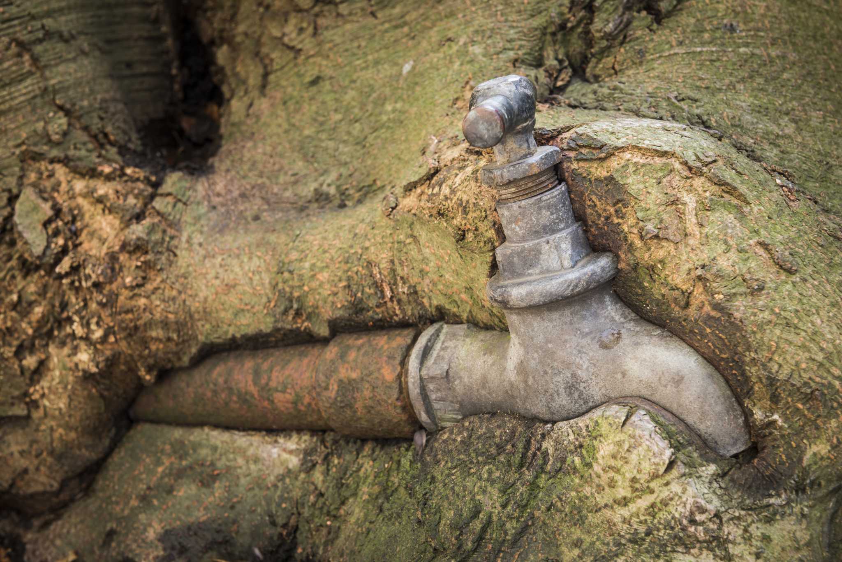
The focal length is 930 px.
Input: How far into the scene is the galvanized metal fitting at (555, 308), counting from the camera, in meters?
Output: Approximately 0.250m
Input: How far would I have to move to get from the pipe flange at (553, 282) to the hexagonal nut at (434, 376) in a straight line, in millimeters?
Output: Approximately 64mm
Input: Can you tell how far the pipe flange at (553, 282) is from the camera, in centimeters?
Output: Approximately 24.4cm
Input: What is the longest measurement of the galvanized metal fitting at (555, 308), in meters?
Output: Approximately 0.114m
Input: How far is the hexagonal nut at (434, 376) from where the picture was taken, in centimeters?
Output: Approximately 29.2cm
